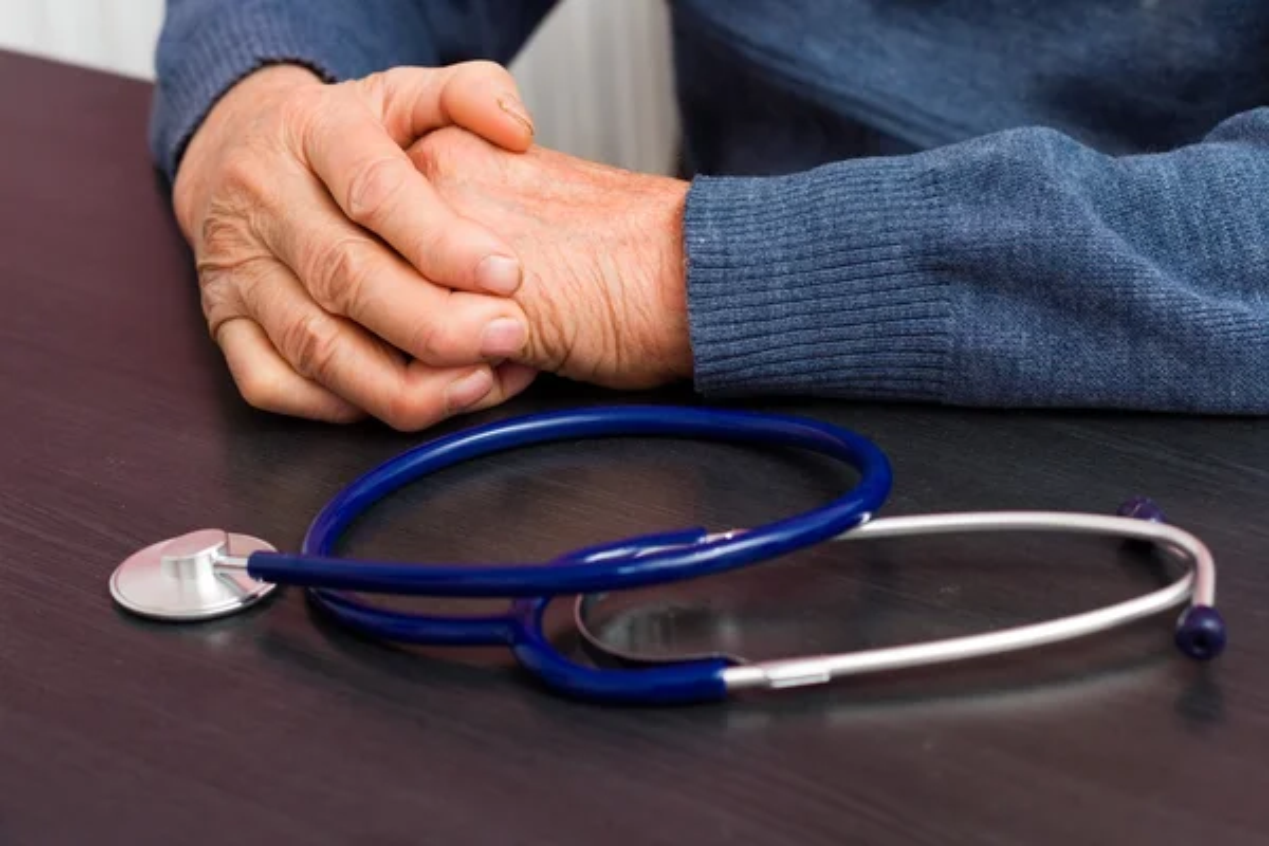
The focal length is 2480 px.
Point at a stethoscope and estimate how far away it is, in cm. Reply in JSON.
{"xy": [635, 559], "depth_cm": 59.9}
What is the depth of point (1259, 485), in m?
0.693
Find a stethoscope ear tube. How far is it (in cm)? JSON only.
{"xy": [992, 644], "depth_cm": 59.8}
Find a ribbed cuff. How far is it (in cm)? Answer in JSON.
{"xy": [819, 282], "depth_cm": 75.0}
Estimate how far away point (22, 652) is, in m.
0.631
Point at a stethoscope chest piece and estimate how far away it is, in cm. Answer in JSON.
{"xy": [191, 576], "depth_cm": 65.3}
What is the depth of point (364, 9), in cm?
101.2
